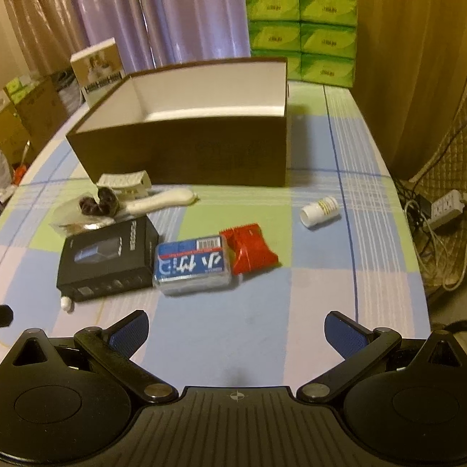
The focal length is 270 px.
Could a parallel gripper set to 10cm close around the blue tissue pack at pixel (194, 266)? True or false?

True.

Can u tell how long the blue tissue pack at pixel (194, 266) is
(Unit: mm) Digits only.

83

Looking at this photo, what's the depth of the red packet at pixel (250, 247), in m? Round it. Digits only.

0.29

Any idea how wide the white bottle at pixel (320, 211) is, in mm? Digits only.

27

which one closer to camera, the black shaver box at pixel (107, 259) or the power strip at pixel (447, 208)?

black shaver box

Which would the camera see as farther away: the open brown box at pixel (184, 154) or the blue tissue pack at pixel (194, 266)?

open brown box

